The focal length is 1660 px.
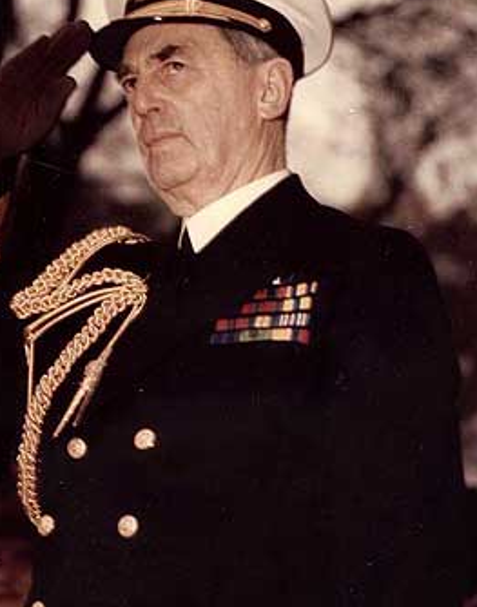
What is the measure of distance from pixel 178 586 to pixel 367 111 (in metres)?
0.52

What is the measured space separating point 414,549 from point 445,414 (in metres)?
0.13

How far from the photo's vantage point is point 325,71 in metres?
1.69

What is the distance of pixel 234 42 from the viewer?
1.63 metres

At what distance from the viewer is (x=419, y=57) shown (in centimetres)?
168

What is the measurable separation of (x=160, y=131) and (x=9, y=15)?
0.57 metres

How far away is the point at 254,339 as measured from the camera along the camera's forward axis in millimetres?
1570

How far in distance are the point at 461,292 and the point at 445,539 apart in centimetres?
25

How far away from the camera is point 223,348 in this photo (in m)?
1.59

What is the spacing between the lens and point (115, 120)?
189 cm

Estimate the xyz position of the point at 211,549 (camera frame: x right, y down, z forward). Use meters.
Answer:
(-0.03, 0.23, 1.54)

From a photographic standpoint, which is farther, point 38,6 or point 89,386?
point 38,6

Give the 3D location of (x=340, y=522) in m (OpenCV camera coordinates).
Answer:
(0.09, 0.20, 1.48)

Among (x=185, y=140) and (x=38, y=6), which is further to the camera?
(x=38, y=6)

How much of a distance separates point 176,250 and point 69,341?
6.2 inches

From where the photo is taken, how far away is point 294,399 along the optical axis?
153 centimetres

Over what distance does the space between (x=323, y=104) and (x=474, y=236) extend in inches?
8.5

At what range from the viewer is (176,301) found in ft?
5.39

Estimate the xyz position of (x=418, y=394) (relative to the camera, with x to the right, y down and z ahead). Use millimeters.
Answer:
(162, 82, 1492)

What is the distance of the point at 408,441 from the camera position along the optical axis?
1477 millimetres
